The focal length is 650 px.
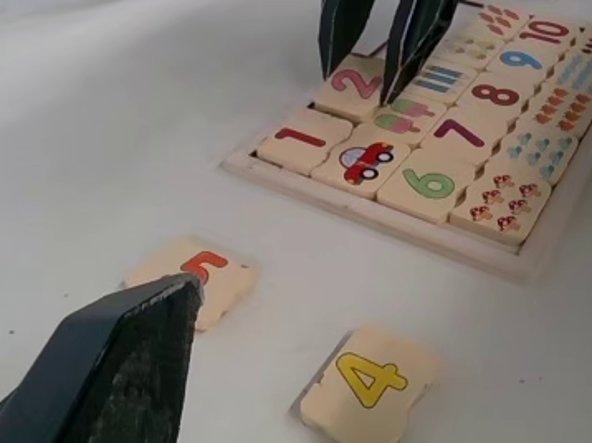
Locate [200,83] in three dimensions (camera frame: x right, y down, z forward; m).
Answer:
(-0.045, -0.066, 0.320)

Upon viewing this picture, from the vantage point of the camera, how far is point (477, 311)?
205mm

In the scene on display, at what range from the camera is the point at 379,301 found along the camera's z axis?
0.210m

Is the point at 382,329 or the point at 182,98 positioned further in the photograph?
the point at 182,98

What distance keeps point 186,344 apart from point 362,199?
15.8cm

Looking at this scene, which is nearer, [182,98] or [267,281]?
[267,281]

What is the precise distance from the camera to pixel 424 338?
198mm

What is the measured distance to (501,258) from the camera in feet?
0.722

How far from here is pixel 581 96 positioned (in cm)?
28.7

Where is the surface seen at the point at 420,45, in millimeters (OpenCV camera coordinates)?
(52, -73, 268)

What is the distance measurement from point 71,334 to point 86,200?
0.193 m

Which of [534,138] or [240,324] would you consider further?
[534,138]

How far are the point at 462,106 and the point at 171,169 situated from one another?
5.05 inches

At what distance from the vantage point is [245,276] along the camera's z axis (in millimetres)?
221

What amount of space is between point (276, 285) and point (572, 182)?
0.123 m

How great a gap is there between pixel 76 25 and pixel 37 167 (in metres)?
0.132

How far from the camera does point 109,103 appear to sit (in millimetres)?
311

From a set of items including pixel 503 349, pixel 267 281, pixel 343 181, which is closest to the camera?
pixel 503 349

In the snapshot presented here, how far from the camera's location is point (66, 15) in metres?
0.384

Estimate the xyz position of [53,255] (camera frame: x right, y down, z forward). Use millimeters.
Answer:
(-84, 12, 237)

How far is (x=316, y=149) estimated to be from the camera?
268 mm

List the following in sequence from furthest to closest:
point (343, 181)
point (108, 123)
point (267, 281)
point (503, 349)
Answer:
point (108, 123) > point (343, 181) > point (267, 281) > point (503, 349)
